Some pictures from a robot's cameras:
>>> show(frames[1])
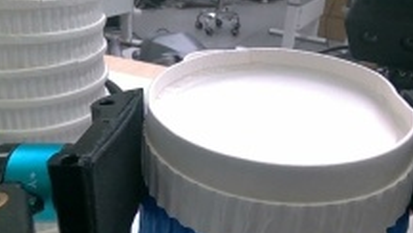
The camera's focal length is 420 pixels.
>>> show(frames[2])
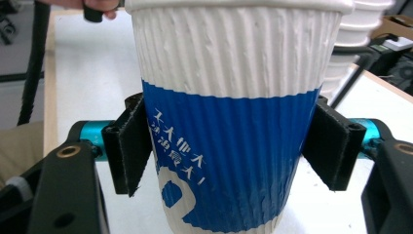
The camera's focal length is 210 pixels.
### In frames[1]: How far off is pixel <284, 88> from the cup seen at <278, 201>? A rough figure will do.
4 centimetres

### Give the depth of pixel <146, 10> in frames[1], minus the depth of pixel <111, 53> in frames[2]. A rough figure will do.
352 centimetres

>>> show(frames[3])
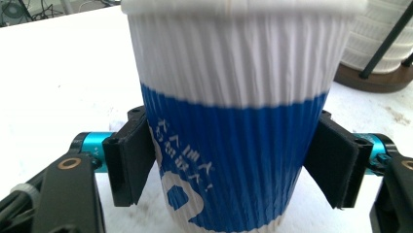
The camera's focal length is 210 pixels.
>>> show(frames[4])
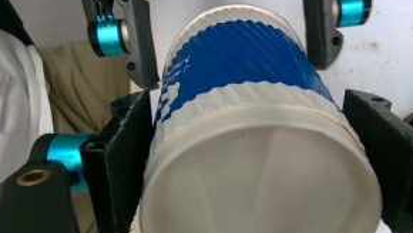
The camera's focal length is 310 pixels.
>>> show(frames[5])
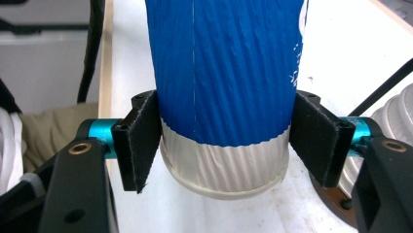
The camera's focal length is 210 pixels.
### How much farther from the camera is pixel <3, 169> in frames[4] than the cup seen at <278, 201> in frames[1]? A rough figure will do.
21 centimetres

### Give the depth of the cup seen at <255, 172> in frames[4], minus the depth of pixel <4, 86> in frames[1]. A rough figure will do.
-11 centimetres

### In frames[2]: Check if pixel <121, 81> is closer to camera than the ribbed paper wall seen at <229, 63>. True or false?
false

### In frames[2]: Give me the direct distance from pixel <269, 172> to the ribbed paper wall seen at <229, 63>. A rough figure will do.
4 centimetres

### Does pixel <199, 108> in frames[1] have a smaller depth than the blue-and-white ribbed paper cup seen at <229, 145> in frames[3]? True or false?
false

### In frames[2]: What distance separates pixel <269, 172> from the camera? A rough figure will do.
7 centimetres

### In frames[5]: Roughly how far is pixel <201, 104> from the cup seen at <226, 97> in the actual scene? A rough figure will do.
1 centimetre

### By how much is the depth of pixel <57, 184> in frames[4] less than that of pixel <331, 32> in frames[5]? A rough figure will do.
29 centimetres

